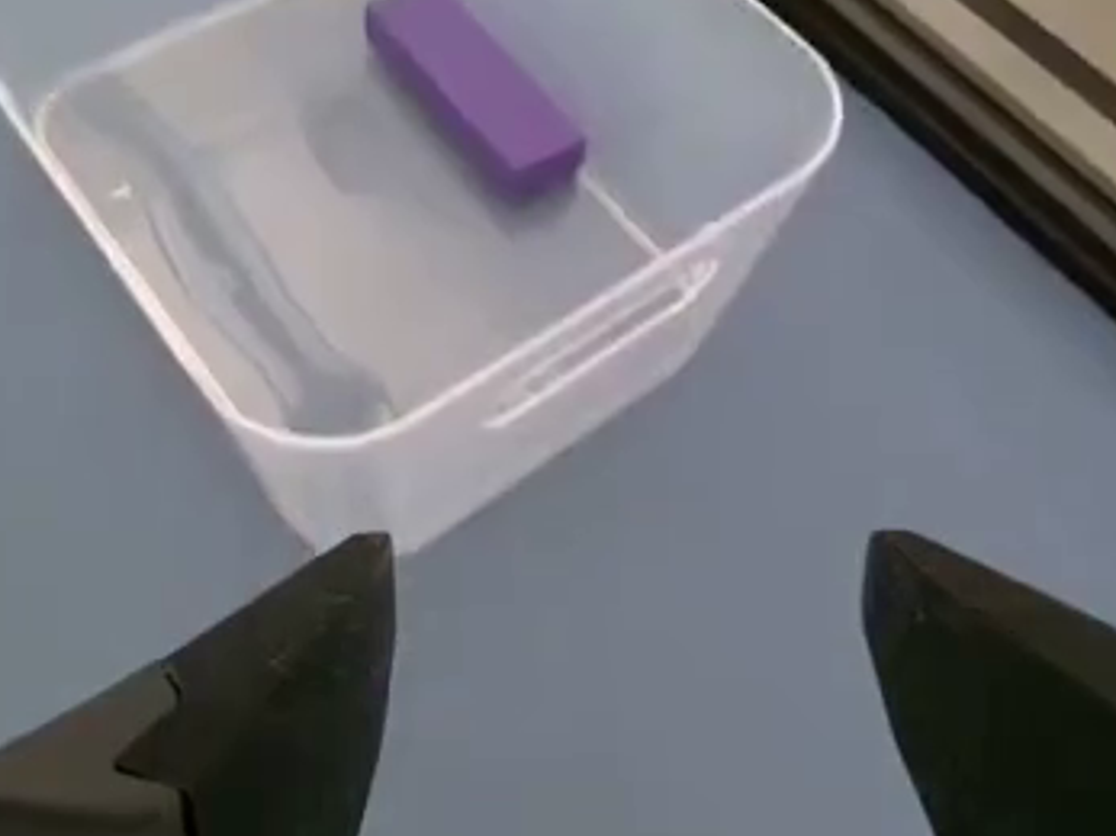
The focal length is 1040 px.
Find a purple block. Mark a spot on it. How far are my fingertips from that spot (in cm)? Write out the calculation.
Where the fingertips would meet: at (625, 572), depth ≈ 10.9 cm
Purple block: at (480, 98), depth ≈ 28.0 cm
Forward = object depth - fingertip depth = 28.0 - 10.9 = 17.1 cm
Right of the fingertips ≈ -2.2 cm
Down from the fingertips ≈ -9.8 cm
Straight-line distance = √(forward² + right² + down²) = √(17.1² + (-2.2)² + (-9.8)²) = 19.8 cm
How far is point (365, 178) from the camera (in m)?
0.288
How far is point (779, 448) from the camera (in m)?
0.255
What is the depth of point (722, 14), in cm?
22.6
